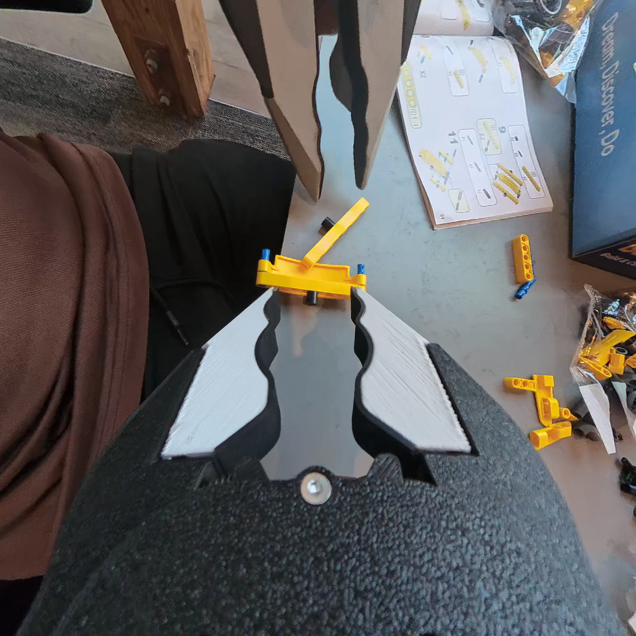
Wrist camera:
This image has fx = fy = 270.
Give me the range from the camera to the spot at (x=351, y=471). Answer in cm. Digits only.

17.1

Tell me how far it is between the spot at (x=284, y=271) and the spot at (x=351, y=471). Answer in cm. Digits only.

13.6

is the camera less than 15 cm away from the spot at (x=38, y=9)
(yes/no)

No

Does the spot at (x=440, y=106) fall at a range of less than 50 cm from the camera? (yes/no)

Yes

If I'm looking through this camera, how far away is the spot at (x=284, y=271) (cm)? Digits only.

17.8

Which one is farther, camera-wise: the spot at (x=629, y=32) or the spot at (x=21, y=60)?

spot at (x=21, y=60)

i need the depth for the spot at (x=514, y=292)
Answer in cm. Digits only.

21.9

